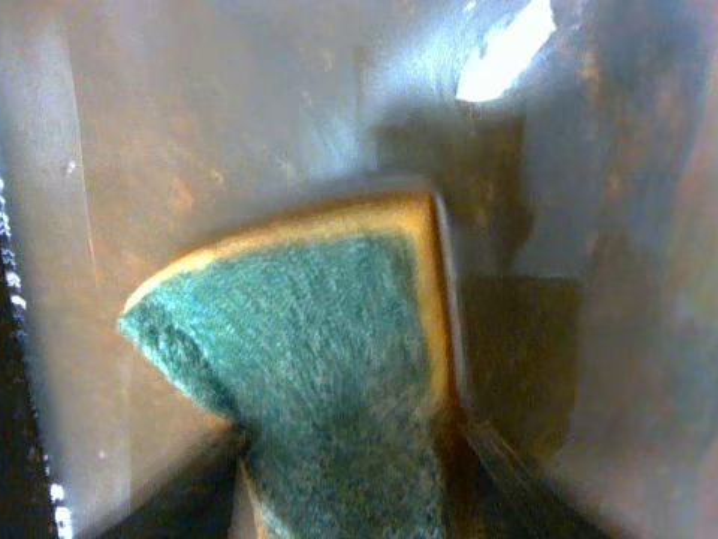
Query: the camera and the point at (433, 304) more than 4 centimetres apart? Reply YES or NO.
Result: YES
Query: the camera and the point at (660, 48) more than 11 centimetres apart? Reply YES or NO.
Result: NO
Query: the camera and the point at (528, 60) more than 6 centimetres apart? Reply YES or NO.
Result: YES
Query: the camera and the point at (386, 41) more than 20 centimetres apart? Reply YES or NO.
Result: NO
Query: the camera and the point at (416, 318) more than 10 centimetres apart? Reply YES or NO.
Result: NO
